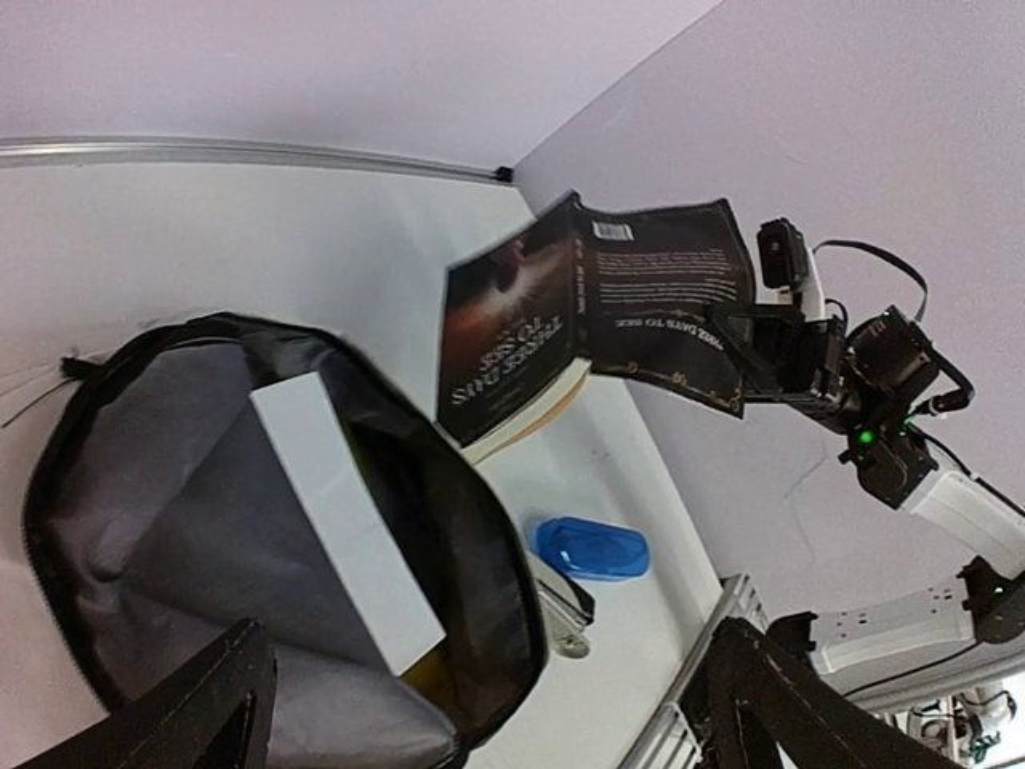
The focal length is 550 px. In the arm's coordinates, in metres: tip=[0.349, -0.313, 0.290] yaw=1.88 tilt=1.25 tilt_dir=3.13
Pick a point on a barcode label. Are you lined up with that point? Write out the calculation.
Barcode label: at (606, 231)
Going straight down, the gripper lands at: (174, 675)
Offset right in the image: about 0.154 m
Offset up in the image: about 0.318 m
Image right, in the arm's axes = (cos(yaw), sin(yaw)) = (cos(1.88), sin(1.88)) = (-0.304, 0.953)
Image up, in the arm's axes = (-sin(yaw), cos(yaw)) = (-0.953, -0.304)
Move = offset right * image right + offset up * image up = 0.154 * (-0.304, 0.953) + 0.318 * (-0.953, -0.304) = (-0.350, 0.050) m
New position = tip + move = (0.349, -0.313) + (-0.350, 0.050) = (-0.001, -0.263) m
Distance to move = sqrt((-0.350)^2 + 0.050^2) = 0.354 m
Lined up (within 0.02 m)? 0.354 >= 0.02, so no
